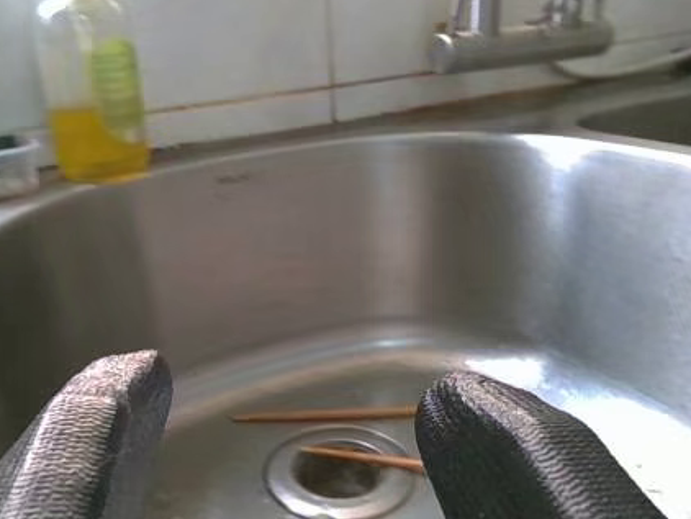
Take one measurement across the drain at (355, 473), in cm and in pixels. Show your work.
True span ~ 10.2 cm
Edges: (264, 473), (410, 473)
Apparent span = 410 - 264 = 146 px
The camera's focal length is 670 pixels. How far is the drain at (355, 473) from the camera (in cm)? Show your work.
Depth = focal length * true span / apparent span = 670 * 10.2 / 146 = 46.8 cm
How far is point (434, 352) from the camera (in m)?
0.569
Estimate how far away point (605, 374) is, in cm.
48.4
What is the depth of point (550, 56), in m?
0.526
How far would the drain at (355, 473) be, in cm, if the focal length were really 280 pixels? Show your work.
Depth = focal length * true span / apparent span = 280 * 10.2 / 146 = 19.6 cm
